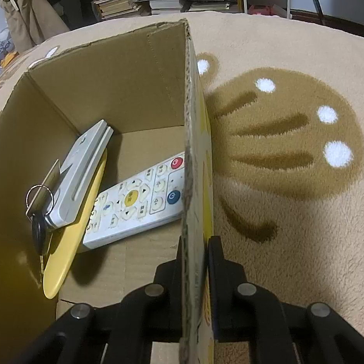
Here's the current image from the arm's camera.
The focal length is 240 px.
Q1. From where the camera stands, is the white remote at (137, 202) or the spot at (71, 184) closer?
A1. The white remote at (137, 202)

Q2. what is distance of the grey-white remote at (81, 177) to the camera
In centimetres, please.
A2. Around 17.3 cm

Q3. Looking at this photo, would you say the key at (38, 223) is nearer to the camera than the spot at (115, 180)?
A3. Yes

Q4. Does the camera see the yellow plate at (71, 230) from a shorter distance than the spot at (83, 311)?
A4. No

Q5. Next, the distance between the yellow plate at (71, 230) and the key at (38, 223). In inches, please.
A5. Around 1.0 in

